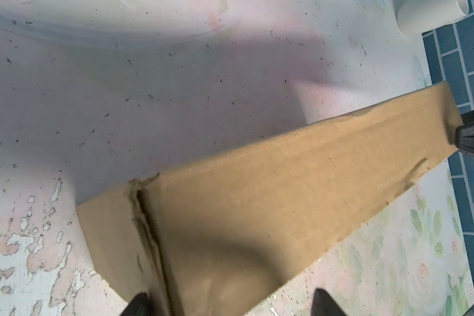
<question>Aligning with the cardboard @ <202, 235>. Lateral correction? Vertical correction? A rough figure will do. Write numbers in words.</question>
<answer>Left: one centimetre; up: two centimetres</answer>
